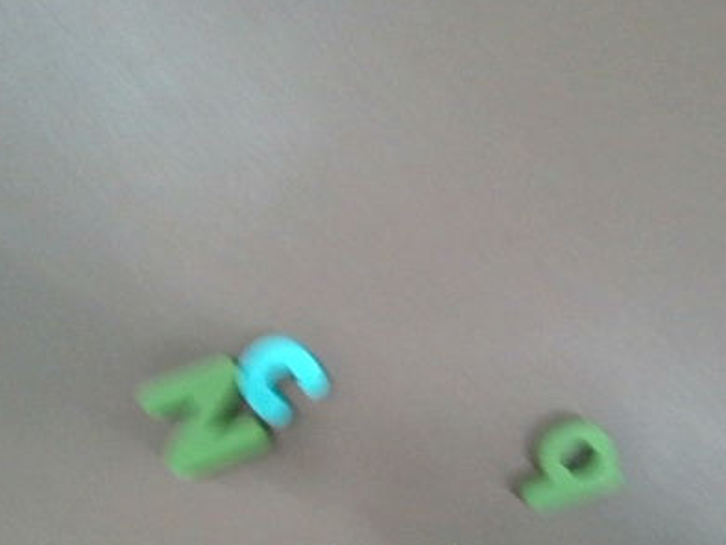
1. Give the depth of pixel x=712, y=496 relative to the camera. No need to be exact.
Approximately 23 cm.
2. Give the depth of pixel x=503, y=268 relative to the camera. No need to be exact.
Approximately 23 cm.
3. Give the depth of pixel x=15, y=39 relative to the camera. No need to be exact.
Approximately 23 cm.
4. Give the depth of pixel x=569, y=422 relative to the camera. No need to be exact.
Approximately 23 cm.
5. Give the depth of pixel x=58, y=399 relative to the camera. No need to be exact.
Approximately 23 cm.
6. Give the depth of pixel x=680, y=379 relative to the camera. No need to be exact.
Approximately 23 cm.
